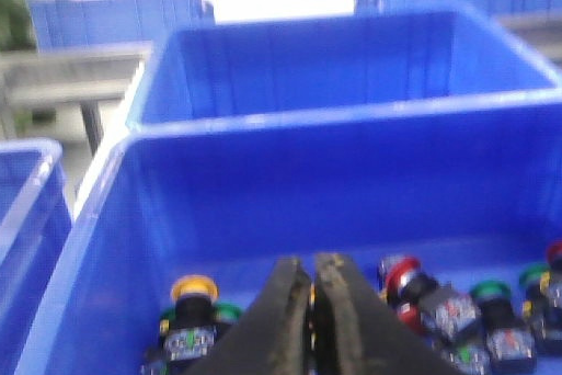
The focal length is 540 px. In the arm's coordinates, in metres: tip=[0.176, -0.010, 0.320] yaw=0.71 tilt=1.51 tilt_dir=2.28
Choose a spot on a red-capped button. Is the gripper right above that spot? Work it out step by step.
Red-capped button: at (402, 279)
Going straight down, the gripper lands: below the image
Offset right in the image ≈ 0.075 m
Offset up in the image ≈ 0.287 m
Image right, in the arm's axes = (cos(yaw), sin(yaw)) = (cos(0.71), sin(0.71)) = (0.758, 0.652)
Image up, in the arm's axes = (-sin(yaw), cos(yaw)) = (-0.652, 0.758)
Move = offset right * image right + offset up * image up = 0.075 * (0.758, 0.652) + 0.287 * (-0.652, 0.758) = (-0.130, 0.266) m
New position = tip + move = (0.176, -0.010) + (-0.130, 0.266) = (0.046, 0.256) m
Distance to move = sqrt((-0.130)^2 + 0.266^2) = 0.296 m
Lined up (within 0.02 m)? 0.296 >= 0.02, so no
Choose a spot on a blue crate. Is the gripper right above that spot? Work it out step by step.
Blue crate: at (102, 260)
Going straight down, the gripper lands: below the image
Offset right in the image ≈ -0.142 m
Offset up in the image ≈ 0.223 m
Image right, in the arm's axes = (cos(yaw), sin(yaw)) = (cos(0.71), sin(0.71)) = (0.758, 0.652)
Image up, in the arm's axes = (-sin(yaw), cos(yaw)) = (-0.652, 0.758)
Move = offset right * image right + offset up * image up = -0.142 * (0.758, 0.652) + 0.223 * (-0.652, 0.758) = (-0.253, 0.076) m
New position = tip + move = (0.176, -0.010) + (-0.253, 0.076) = (-0.077, 0.066) m
Distance to move = sqrt((-0.253)^2 + 0.076^2) = 0.264 m
Lined up (within 0.02 m)? 0.264 >= 0.02, so no
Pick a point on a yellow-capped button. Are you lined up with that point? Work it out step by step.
Yellow-capped button: at (191, 290)
Going straight down, the gripper lands: below the image
Offset right in the image ≈ -0.100 m
Offset up in the image ≈ 0.275 m
Image right, in the arm's axes = (cos(yaw), sin(yaw)) = (cos(0.71), sin(0.71)) = (0.758, 0.652)
Image up, in the arm's axes = (-sin(yaw), cos(yaw)) = (-0.652, 0.758)
Move = offset right * image right + offset up * image up = -0.100 * (0.758, 0.652) + 0.275 * (-0.652, 0.758) = (-0.255, 0.143) m
New position = tip + move = (0.176, -0.010) + (-0.255, 0.143) = (-0.079, 0.133) m
Distance to move = sqrt((-0.255)^2 + 0.143^2) = 0.292 m
Lined up (within 0.02 m)? 0.292 >= 0.02, so no
